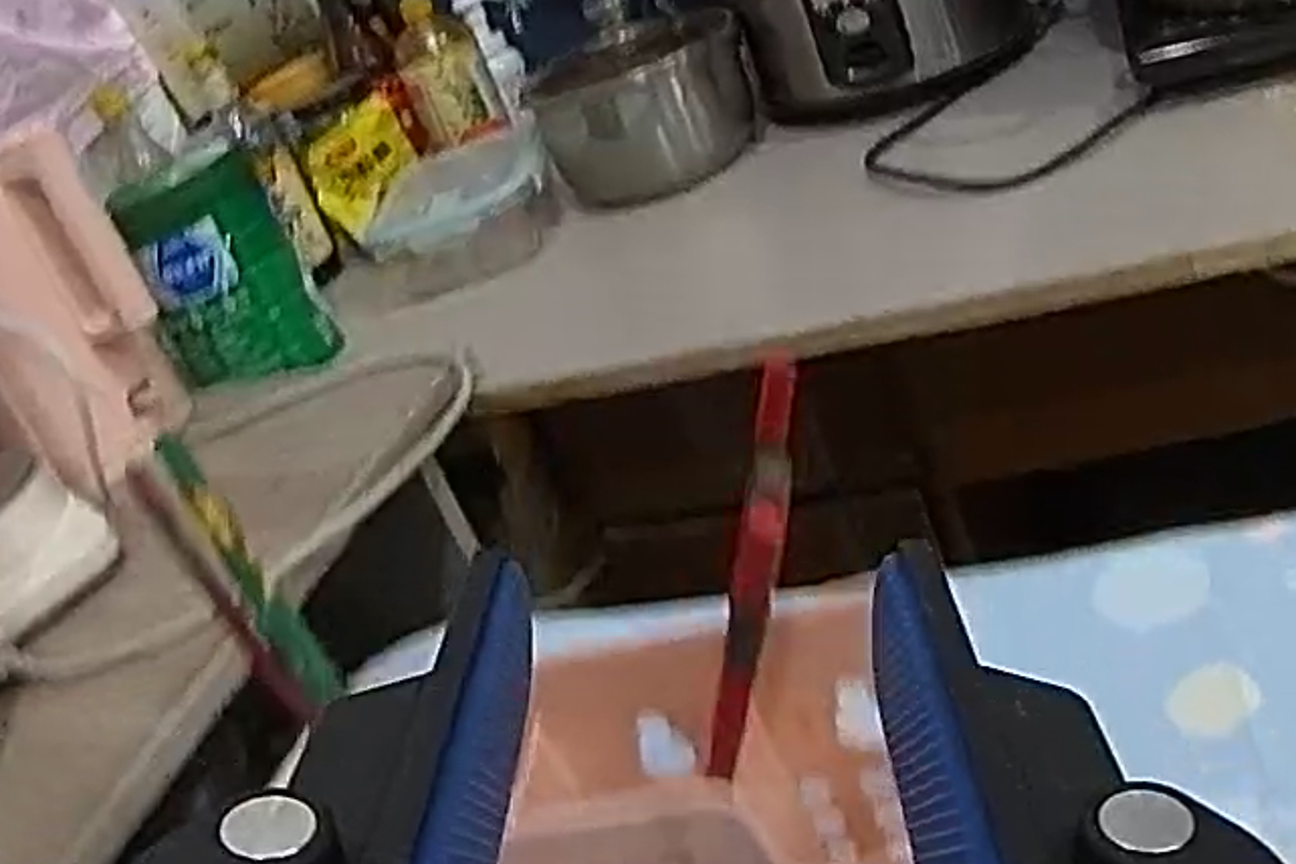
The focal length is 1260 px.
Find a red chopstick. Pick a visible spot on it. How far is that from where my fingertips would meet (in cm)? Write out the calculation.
Where the fingertips would meet: at (709, 626), depth: about 12.9 cm
Red chopstick: at (764, 523), depth: about 24.0 cm
Ahead = object depth - fingertip depth = 24.0 - 12.9 = 11.1 cm
Right of the fingertips: about 1.2 cm
Down from the fingertips: about 1.1 cm
Total distance = sqrt(ahead^2 + right^2 + down^2) = sqrt(11.1^2 + 1.2^2 + 1.1^2) = 11.2 cm
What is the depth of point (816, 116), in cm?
100.5
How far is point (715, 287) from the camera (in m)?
0.804
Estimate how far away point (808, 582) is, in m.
0.949
